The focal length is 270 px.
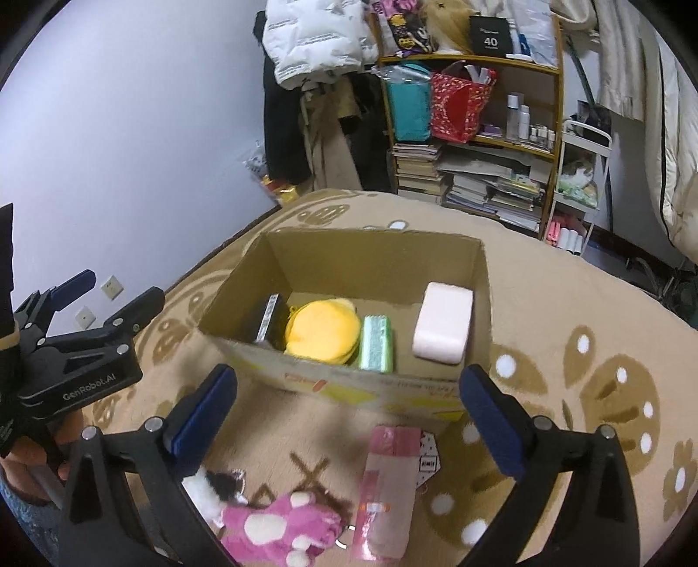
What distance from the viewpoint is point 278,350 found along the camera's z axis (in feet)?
0.917

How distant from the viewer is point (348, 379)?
191 millimetres

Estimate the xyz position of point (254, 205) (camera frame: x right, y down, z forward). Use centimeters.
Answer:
(-48.5, -43.5, 129.0)

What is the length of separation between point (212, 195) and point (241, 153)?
0.799ft

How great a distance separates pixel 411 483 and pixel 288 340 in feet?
0.615

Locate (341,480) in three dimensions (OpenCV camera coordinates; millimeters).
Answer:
(-7, 182, 209)

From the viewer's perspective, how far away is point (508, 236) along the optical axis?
0.405 m

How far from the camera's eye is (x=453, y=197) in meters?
1.033

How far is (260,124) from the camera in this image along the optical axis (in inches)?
42.58

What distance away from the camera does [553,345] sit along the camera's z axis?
25.2 centimetres

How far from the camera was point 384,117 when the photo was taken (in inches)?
41.46

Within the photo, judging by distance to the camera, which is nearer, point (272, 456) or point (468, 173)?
point (272, 456)

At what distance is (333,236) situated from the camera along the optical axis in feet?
0.924

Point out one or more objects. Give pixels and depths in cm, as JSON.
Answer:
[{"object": "small black-and-white plush", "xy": [218, 489], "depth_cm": 20.7}, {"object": "green sponge", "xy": [378, 343], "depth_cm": 24.2}, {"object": "yellow round plush", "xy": [323, 329], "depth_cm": 27.7}, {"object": "open cardboard box", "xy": [367, 384], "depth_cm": 18.9}, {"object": "pink packet", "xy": [386, 484], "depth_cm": 18.7}, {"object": "pink roll", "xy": [443, 323], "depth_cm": 24.2}]

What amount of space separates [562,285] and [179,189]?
131.4cm

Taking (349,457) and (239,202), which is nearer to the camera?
(349,457)

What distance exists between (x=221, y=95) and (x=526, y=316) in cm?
133.7

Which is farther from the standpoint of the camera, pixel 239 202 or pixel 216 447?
pixel 239 202
